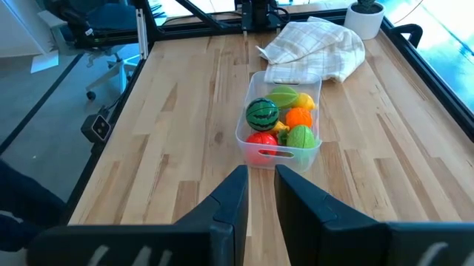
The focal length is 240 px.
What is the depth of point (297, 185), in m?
0.082
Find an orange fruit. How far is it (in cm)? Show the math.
Pixel: (298, 118)
Opposite edges: (284, 119), (311, 116)
Size in pixels = sqrt((311 - 284)^2 + (119 - 116)^2) = 27 px
True size: about 5.0 cm
Distance = focal length * true size / size in pixels = 240 * 5.0 / 27 = 44.4 cm
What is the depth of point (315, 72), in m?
0.579
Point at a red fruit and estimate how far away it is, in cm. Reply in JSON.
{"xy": [261, 142], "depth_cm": 41.3}
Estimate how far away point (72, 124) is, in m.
1.934
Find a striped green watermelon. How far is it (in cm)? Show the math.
Pixel: (262, 113)
Opposite edges: (262, 97), (262, 131)
Size in pixels = 131 - 97 = 34 px
True size: about 5.8 cm
Distance = focal length * true size / size in pixels = 240 * 5.8 / 34 = 40.9 cm
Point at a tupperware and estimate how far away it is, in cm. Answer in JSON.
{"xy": [241, 127], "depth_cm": 46.3}
